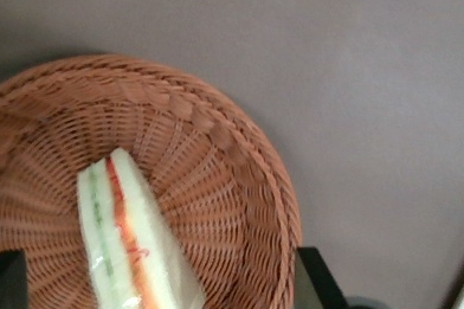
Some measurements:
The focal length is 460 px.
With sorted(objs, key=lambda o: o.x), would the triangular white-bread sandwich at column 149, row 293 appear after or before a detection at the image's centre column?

Before

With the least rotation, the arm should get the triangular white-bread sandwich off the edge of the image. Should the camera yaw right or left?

Right

